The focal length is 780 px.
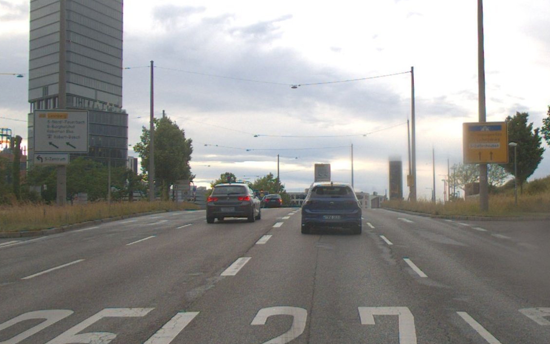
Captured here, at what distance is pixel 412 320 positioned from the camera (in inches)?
334

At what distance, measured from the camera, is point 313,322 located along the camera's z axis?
8.50 meters

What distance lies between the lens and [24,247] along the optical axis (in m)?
20.4

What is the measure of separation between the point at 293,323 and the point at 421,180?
57.8m

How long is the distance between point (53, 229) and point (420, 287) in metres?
16.8

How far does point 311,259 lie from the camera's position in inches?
599

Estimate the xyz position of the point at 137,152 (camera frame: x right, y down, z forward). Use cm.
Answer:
(-1318, -179, 7740)

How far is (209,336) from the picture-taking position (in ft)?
25.4

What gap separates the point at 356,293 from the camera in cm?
1061

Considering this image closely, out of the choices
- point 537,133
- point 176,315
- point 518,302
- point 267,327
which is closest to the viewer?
point 267,327

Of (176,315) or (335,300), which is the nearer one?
(176,315)

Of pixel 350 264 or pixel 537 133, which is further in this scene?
pixel 537 133

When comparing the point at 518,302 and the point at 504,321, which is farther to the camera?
the point at 518,302

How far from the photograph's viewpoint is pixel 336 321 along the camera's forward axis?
27.8ft

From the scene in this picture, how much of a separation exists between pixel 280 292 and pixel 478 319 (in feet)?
10.4

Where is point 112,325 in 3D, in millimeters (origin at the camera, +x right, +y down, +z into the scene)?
(-1735, 1568, 8631)

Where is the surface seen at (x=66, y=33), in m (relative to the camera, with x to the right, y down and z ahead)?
(-9.25, -5.88, 35.99)

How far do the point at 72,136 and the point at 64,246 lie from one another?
1590 cm

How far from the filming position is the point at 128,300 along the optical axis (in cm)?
1042

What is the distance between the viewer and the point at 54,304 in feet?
33.8

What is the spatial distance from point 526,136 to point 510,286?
52231 mm

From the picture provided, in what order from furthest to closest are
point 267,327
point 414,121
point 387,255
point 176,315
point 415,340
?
point 414,121 > point 387,255 > point 176,315 > point 267,327 > point 415,340

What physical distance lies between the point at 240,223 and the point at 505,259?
14997 mm
